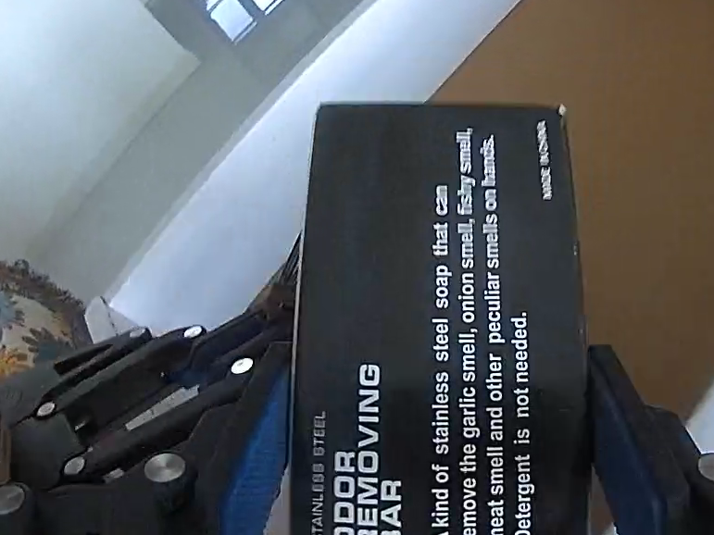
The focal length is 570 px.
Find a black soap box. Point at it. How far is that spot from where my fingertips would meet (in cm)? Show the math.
Where the fingertips would meet: at (439, 367), depth: about 12.9 cm
Black soap box: at (438, 361), depth: about 10.4 cm
Forward = object depth - fingertip depth = 10.4 - 12.9 = -2.5 cm
Right of the fingertips: about 0.0 cm
Down from the fingertips: about -0.8 cm
Straight-line distance = sqrt(forward^2 + right^2 + down^2) = sqrt((-2.5)^2 + 0.0^2 + (-0.8)^2) = 2.6 cm
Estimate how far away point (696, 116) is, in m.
0.31
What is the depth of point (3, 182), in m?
1.49
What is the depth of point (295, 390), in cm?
10.2
